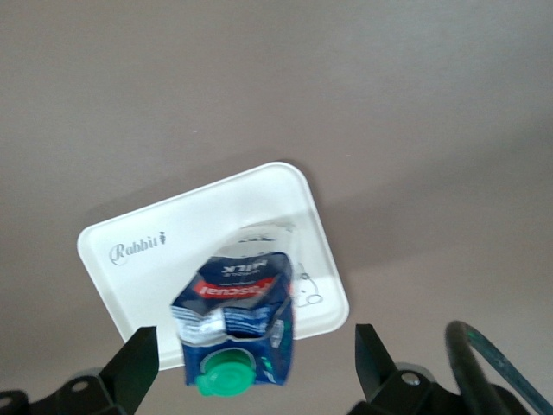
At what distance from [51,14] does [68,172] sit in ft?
0.574

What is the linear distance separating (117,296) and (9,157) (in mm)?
222

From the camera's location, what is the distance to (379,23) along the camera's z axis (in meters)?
0.325

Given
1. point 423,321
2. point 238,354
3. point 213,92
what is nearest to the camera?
point 238,354

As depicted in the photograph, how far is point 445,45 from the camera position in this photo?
323 millimetres

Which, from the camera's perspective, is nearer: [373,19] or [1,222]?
[373,19]

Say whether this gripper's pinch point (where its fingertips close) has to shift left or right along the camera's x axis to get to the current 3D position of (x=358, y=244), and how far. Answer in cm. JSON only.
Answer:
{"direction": "right", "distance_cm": 10.3}

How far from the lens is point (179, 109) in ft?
1.222

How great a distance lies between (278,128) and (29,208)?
34.3 centimetres

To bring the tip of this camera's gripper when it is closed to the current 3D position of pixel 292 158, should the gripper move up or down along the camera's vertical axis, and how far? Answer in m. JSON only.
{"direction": "up", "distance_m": 0.115}

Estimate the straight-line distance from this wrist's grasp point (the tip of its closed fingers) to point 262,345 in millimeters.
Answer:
35

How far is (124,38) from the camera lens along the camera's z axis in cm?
36.0

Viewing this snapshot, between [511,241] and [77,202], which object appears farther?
[77,202]

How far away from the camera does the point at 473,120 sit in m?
0.337

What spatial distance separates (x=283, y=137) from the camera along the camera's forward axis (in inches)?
14.42

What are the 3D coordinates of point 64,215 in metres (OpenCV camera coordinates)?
(-0.276, 0.009, 0.428)

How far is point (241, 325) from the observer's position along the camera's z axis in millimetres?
197

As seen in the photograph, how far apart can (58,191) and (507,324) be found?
573mm

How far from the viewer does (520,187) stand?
13.72 inches

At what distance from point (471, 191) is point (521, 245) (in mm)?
85

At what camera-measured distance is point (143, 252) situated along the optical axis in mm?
422

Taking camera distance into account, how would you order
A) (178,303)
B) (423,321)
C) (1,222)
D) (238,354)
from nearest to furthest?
(238,354) < (178,303) < (423,321) < (1,222)

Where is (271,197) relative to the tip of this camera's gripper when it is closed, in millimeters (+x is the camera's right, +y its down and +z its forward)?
(3, -73, 216)

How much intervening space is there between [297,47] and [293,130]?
0.273ft

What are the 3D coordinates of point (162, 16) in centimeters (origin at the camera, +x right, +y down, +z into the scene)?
(-12.3, -20.2, 34.9)

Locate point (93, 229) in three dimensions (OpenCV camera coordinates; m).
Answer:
(-0.236, 0.026, 0.424)

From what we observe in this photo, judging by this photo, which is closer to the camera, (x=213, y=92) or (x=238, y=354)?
(x=238, y=354)
